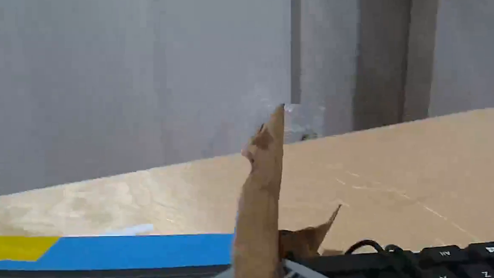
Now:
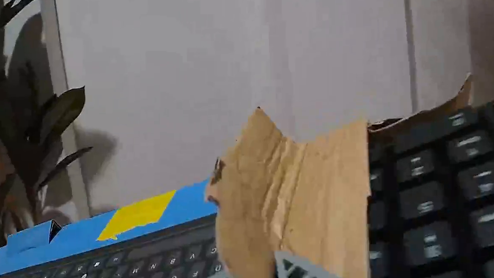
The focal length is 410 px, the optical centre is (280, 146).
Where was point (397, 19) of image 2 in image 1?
out of view
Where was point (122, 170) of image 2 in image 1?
out of view
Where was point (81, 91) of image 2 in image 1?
out of view
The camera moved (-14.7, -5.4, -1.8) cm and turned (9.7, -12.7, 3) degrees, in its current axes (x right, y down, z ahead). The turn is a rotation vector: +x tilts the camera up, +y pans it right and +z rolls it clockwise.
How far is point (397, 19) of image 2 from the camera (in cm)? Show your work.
Match in image 1: out of view, so can't triangulate
Estimated depth: about 156.7 cm
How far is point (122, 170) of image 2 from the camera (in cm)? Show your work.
Match in image 1: out of view, so can't triangulate
Estimated depth: about 154.7 cm
